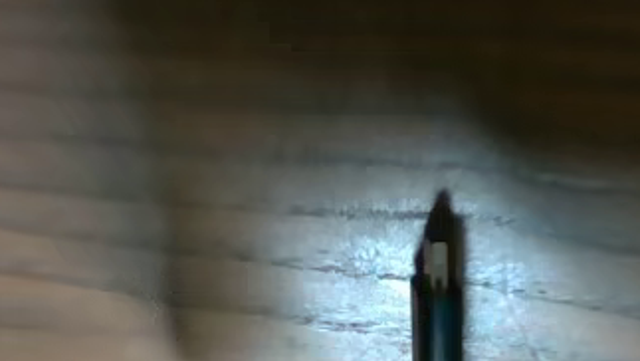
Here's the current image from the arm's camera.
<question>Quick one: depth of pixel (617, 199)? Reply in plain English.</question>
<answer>About 3 inches from the camera.</answer>
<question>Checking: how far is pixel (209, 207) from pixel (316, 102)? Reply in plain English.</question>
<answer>Just about 1 inch.</answer>
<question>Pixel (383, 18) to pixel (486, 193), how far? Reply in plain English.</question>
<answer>roughly 1 inch</answer>
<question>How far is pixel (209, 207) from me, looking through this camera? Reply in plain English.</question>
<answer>The camera is 4 inches from pixel (209, 207).</answer>
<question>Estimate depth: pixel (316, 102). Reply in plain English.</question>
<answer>3 inches or so.</answer>
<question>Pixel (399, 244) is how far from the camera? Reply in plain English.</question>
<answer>That's 4 inches.</answer>
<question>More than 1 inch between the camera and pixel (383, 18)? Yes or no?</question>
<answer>yes</answer>
